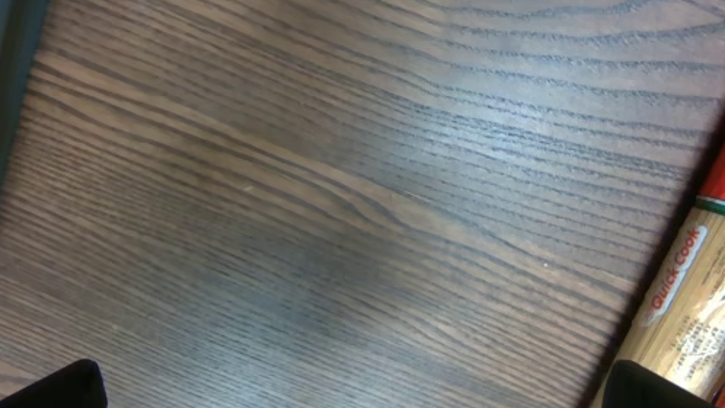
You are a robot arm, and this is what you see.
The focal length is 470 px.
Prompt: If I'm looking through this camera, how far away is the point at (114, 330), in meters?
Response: 0.24 meters

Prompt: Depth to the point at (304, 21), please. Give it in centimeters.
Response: 21 centimeters

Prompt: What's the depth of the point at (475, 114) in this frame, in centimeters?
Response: 22 centimeters

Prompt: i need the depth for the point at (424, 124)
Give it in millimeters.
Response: 218 millimeters

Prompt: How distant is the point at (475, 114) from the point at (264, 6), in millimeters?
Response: 106 millimeters

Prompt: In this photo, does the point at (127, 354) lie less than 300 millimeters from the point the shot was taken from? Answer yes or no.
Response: yes

